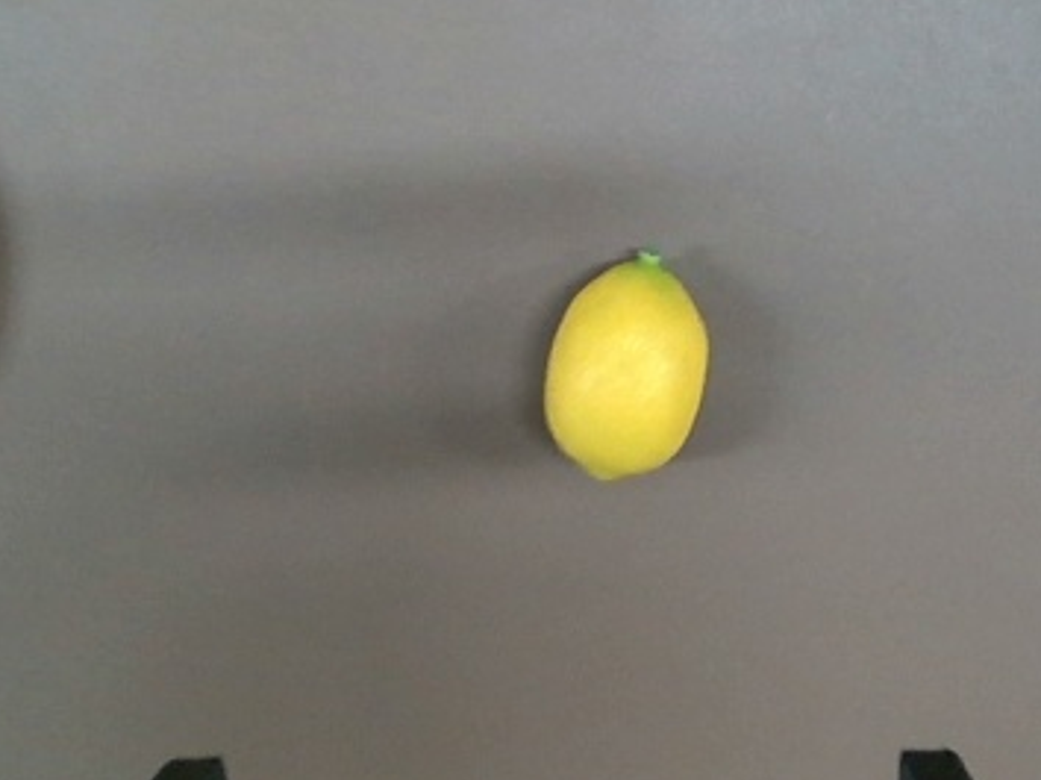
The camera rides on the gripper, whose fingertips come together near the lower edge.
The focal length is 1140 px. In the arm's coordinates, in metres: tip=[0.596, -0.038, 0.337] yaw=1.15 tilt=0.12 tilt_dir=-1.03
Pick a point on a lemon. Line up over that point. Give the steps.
Lemon: pixel (624, 378)
Where the gripper would land: (655, 361)
Offset right in the picture ≈ -0.011 m
Offset up in the picture ≈ -0.006 m
Picture right, in the arm's axes = (cos(yaw), sin(yaw)) = (cos(1.15), sin(1.15)) = (0.408, 0.913)
Picture up, in the arm's axes = (-sin(yaw), cos(yaw)) = (-0.913, 0.408)
Move = offset right * picture right + offset up * picture up = -0.011 * (0.408, 0.913) + (-0.006) * (-0.913, 0.408) = (0.001, -0.012) m
Goal = tip + move = (0.596, -0.038) + (0.001, -0.012) = (0.597, -0.050) m
Distance to move = sqrt(0.001^2 + (-0.012)^2) = 0.012 m
Lined up already (within 0.02 m)? 0.012 < 0.02, so yes
